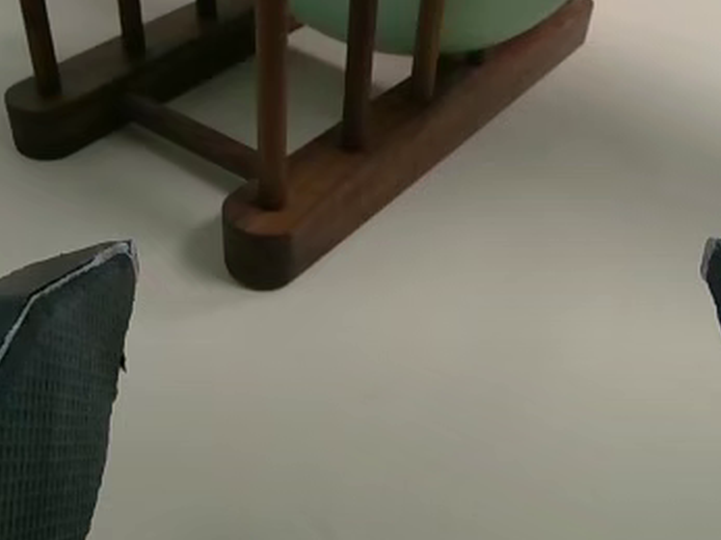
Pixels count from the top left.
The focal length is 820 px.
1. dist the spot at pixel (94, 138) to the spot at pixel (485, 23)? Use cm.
14 cm
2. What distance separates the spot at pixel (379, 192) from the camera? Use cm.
26 cm
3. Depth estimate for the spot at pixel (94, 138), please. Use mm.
274 mm
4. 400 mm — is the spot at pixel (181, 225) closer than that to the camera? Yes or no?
yes
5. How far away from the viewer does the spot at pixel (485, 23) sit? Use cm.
27 cm
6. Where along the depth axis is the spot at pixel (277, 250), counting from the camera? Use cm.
22 cm
